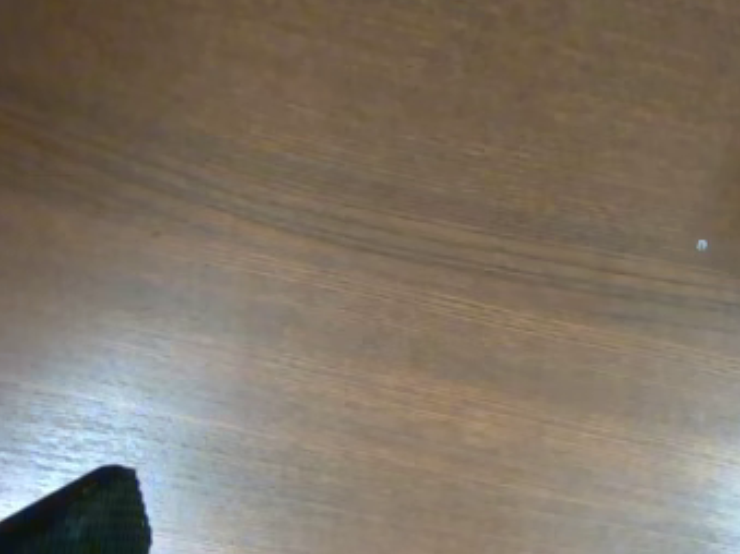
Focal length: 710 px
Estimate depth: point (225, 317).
Looks like 36.2cm.

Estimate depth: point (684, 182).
Looks like 30.2cm.

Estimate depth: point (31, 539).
Looks like 8.1cm.

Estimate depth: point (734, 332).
Looks like 31.6cm.

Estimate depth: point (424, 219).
Looks like 33.0cm.

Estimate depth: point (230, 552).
Looks like 40.1cm.

